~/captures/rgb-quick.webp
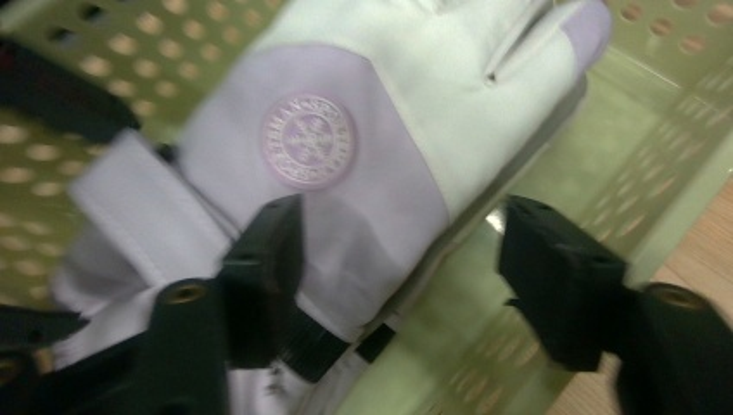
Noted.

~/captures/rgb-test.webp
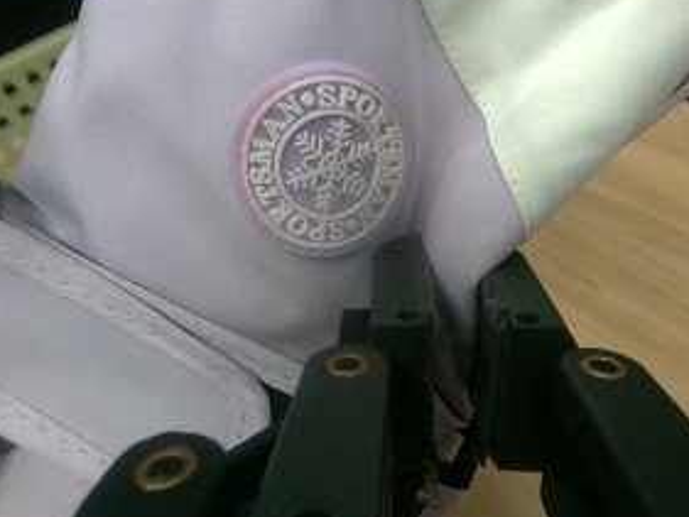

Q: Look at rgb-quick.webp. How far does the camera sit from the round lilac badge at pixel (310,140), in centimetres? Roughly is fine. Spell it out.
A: ten centimetres
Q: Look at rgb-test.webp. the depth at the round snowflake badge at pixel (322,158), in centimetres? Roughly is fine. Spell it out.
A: nine centimetres
